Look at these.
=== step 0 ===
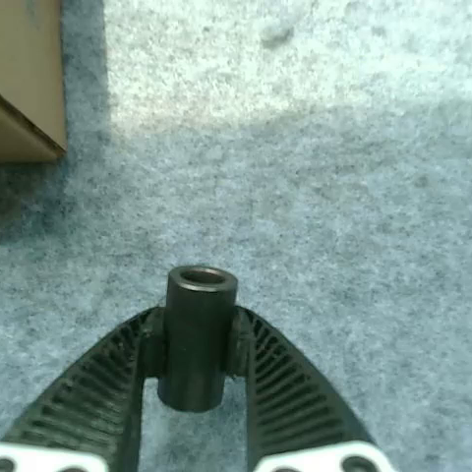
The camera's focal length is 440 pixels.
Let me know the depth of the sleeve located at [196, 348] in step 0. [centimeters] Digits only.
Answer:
11.4
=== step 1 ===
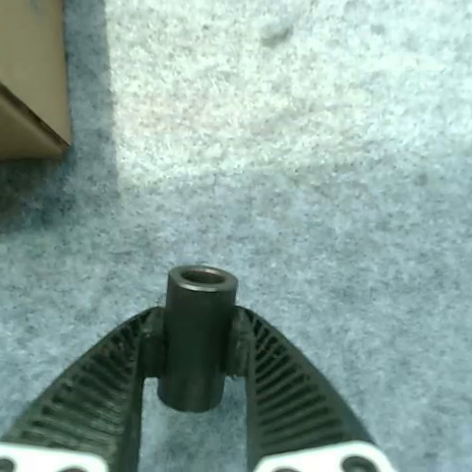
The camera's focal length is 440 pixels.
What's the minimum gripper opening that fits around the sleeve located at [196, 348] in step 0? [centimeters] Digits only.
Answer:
1.8
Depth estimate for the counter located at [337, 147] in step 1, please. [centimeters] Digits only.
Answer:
15.1
